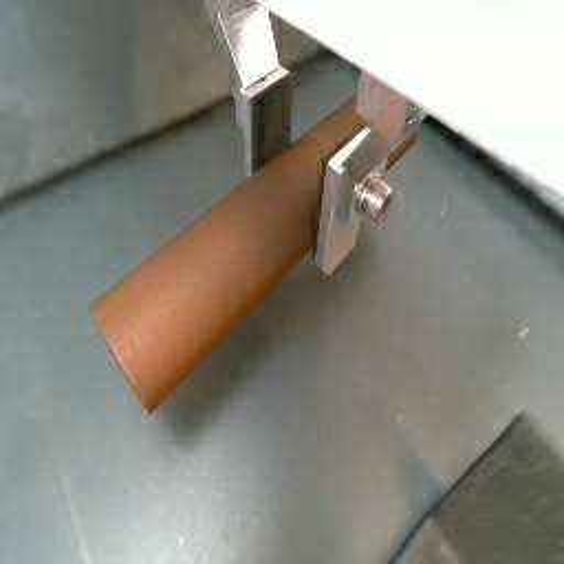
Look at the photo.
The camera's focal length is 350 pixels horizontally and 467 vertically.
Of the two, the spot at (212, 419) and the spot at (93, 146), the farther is the spot at (93, 146).
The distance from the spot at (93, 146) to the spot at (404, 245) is 18.0 cm.
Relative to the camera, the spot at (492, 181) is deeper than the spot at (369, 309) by 4.7 cm.
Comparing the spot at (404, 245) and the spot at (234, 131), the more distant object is the spot at (234, 131).
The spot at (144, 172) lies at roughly 20.4 cm from the camera.
